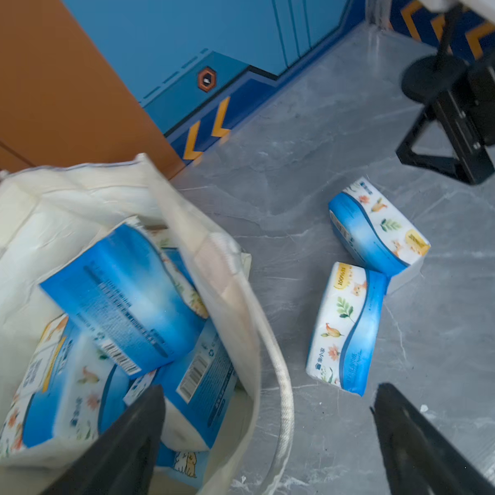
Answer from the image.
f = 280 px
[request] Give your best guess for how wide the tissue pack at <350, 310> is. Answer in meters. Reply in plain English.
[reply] About 0.069 m, judging by the image.
